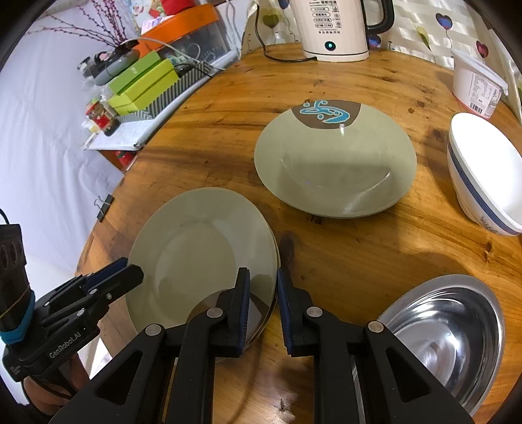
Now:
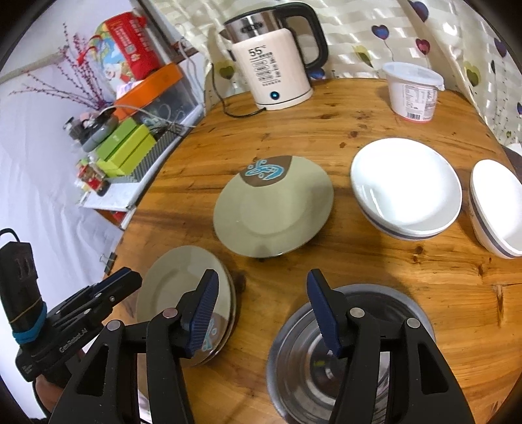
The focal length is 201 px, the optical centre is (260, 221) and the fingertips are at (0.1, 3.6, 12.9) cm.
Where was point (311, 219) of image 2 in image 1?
[391, 181]
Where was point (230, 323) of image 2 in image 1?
[273, 305]
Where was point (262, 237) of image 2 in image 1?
[322, 191]
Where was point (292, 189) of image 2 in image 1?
[362, 140]
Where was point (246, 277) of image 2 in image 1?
[295, 243]
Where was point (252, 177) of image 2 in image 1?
[308, 117]
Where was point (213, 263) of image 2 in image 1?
[251, 218]
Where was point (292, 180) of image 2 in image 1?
[362, 130]
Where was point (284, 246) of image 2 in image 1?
[355, 207]
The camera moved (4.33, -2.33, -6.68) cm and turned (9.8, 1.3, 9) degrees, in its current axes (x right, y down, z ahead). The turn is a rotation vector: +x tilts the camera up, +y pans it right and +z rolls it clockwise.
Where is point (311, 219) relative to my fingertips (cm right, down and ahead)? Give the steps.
Same point in image 1: (391, 181)
Lens distortion: too large to triangulate
Depth: about 20.8 cm
Right of the camera = (x - centre x) * depth / focal length = (311 - 260) * 20.8 / 201 = 5.3 cm
Down from the camera = (y - centre y) * depth / focal length = (219 - 221) * 20.8 / 201 = -0.2 cm
From the fingertips = (right, down, depth) - fingertips = (5.3, -0.2, 20.8) - (0.1, 3.6, 12.9) = (5.2, -3.8, 7.9) cm
Between the fingers? no
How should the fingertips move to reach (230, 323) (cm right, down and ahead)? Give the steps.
Same point in image 1: (273, 305)
Lens distortion: significant, but it mostly cancels in the depth
Without the rotation = (273, 305) rotated by (-9.8, -1.3, -9) degrees = (286, 345)
Parallax in x = 286 - 230 = 56 px
Pixels from centre = 286 - 260 = 26 px
Depth = (focal length * move right - pixels from centre * move ahead) / parallax = (201 * 4.33 - 26 * (-6.68)) / 56 = (870.33 - (-173.68)) / 56 = 1044.01 / 56 = 18.6 cm
Right of the camera: about -3.1 cm
Down from the camera: about 10.5 cm
From the fingertips = (right, down, depth) - fingertips = (-3.1, 10.5, 18.6) - (0.1, 3.6, 12.9) = (-3.2, 6.9, 5.7) cm
Between the fingers? no
